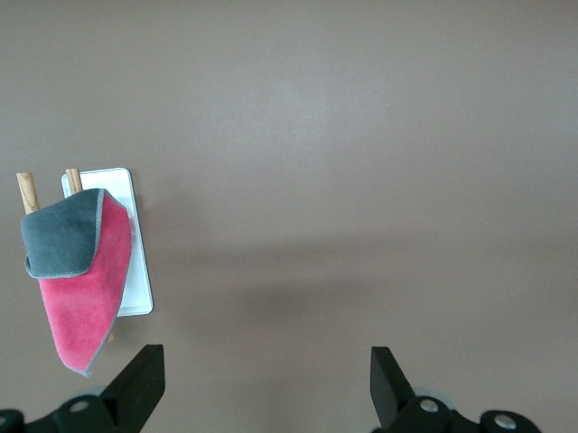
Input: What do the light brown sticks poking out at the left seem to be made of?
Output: Wood
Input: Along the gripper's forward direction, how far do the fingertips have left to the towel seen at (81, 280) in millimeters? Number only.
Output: 283
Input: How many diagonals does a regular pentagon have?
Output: Five
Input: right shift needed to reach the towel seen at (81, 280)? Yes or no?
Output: No
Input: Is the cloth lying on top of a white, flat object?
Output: Yes, the cloth lies partly over a white, flat object.
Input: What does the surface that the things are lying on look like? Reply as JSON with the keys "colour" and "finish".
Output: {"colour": "greyish beige", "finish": "smooth and slightly shiny"}
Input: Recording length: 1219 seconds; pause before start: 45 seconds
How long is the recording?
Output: 1219 seconds
